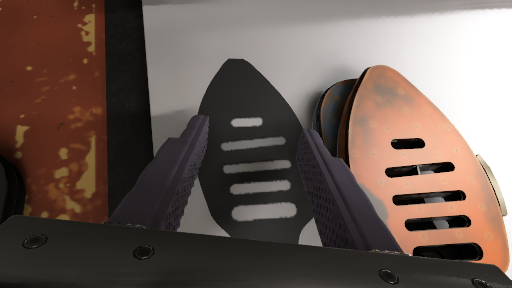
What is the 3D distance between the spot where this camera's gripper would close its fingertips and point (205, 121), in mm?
37

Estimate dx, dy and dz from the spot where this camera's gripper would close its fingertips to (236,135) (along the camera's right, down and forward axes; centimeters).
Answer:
(-1.3, -0.2, 2.3)

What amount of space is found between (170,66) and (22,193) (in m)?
0.145

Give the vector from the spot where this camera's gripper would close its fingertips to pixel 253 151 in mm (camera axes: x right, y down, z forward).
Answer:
(0, 10, 19)

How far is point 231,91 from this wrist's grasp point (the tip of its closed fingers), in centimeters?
5.6

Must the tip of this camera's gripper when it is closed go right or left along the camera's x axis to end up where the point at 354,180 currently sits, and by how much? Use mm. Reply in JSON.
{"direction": "right", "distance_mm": 48}

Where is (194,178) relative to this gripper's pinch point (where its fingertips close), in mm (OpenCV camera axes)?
(-32, 23, -46)

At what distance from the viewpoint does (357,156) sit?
0.641 feet

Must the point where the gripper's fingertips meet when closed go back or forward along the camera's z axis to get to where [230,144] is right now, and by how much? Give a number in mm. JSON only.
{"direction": "forward", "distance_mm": 21}

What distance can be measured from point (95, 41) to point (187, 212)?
0.194 meters

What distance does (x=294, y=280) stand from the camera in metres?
0.067

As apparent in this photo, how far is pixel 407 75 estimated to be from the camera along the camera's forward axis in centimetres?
27.4

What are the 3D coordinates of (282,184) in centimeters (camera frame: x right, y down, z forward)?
(2.0, 3.0, 22.2)

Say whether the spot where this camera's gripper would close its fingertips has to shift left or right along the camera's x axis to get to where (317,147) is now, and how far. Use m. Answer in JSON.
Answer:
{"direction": "right", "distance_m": 0.037}

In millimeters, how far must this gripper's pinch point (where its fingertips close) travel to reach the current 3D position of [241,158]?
24

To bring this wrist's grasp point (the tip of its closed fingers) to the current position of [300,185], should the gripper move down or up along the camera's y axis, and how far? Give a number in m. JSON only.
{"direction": "down", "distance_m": 0.035}

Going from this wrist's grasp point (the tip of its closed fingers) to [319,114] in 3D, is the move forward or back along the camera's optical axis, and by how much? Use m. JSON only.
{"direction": "forward", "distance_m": 0.021}

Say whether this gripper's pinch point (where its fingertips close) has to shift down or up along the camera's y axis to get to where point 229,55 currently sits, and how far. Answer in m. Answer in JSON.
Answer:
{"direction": "up", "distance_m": 0.073}

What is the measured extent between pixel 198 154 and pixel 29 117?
176 mm

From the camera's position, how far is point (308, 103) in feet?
0.823
